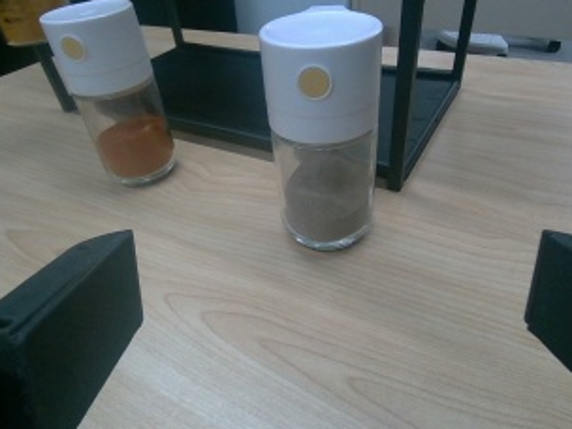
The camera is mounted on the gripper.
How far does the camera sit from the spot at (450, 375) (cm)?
Maybe 18.8 cm.
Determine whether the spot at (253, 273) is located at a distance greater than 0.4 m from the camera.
No
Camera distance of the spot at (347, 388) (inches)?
I'd say 7.4 in.
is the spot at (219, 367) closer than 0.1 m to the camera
No
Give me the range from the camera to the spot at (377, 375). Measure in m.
Close to 0.192 m.
